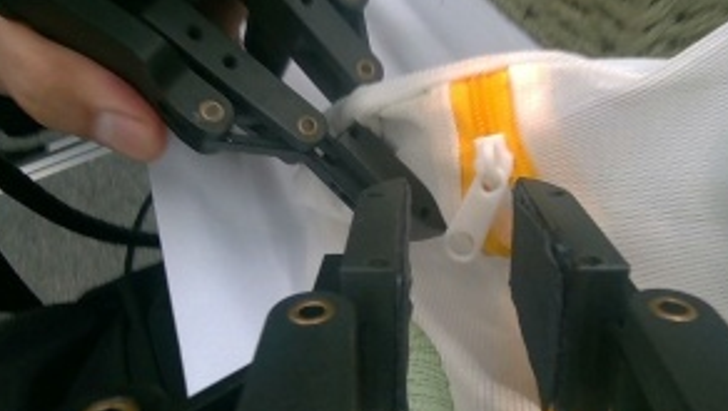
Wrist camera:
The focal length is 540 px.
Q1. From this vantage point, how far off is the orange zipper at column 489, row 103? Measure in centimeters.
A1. 11.7 centimetres.

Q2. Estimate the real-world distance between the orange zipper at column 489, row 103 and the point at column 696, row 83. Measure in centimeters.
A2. 4.1 centimetres.

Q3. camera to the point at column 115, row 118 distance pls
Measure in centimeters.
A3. 13.5 centimetres.

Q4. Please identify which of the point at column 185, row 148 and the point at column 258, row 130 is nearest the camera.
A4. The point at column 258, row 130.

